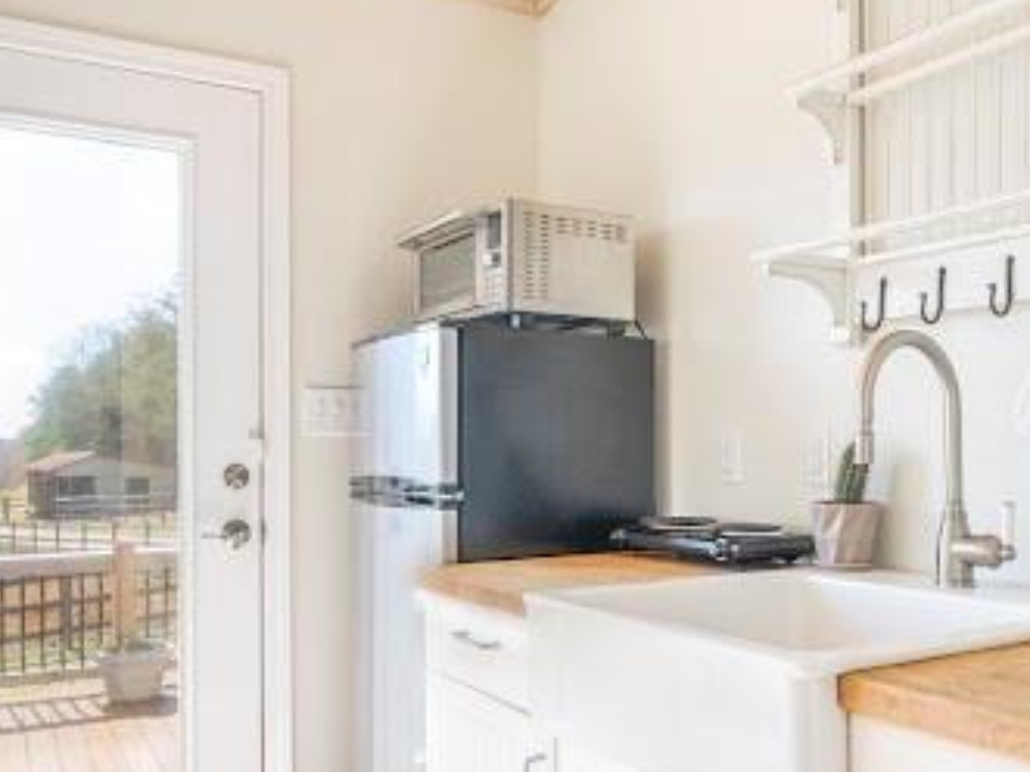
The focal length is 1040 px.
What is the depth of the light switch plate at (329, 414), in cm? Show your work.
Endpoints: (299, 410), (360, 410)
True span ≈ 15.3 cm
Span in the image = 360 − 299 = 61 px
Distance = focal length × true span / span in the image = 1040 × 15.3 / 61 = 260.9 cm
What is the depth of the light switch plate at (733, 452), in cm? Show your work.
Endpoints: (732, 428), (734, 484)
True span ≈ 12.2 cm
Span in the image = √((734 − 732)² + (484 − 428)²) = 56 px
Distance = focal length × true span / span in the image = 1040 × 12.2 / 56 = 226.6 cm
